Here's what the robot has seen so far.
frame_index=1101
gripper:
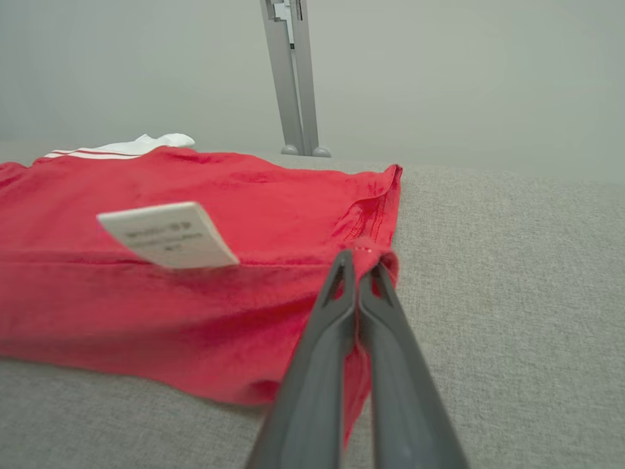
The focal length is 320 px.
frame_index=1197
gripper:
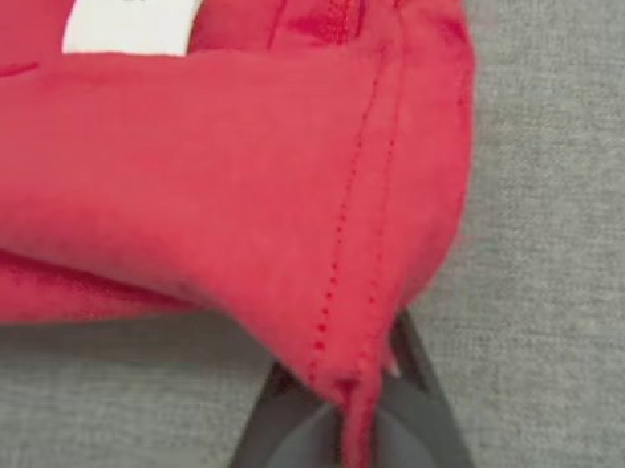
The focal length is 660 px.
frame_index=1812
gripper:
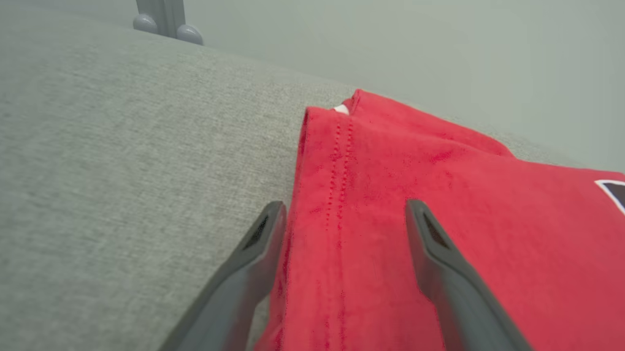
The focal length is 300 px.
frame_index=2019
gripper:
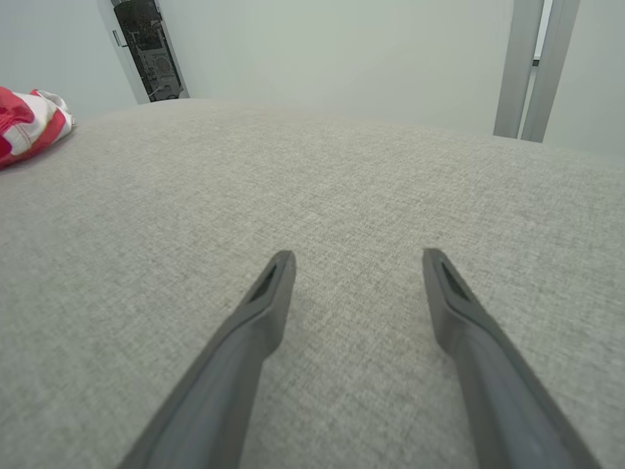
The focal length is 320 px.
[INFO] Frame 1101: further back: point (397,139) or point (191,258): point (397,139)
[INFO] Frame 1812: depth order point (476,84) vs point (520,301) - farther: point (476,84)
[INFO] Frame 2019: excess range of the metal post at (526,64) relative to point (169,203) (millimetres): 241
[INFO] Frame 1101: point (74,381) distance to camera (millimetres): 183
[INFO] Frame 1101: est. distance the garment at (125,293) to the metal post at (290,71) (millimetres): 544
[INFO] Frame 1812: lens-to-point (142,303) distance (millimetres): 92
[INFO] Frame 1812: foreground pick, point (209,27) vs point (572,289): point (572,289)
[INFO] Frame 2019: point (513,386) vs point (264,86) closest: point (513,386)
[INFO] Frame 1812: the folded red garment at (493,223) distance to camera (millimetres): 113
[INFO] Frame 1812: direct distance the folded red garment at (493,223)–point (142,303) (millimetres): 125
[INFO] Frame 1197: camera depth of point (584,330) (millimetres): 120
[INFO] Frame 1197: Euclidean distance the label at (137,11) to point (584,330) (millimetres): 120
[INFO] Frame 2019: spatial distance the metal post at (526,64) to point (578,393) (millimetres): 520
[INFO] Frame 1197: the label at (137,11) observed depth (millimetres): 154
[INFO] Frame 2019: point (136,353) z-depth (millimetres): 107
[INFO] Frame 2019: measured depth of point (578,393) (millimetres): 73
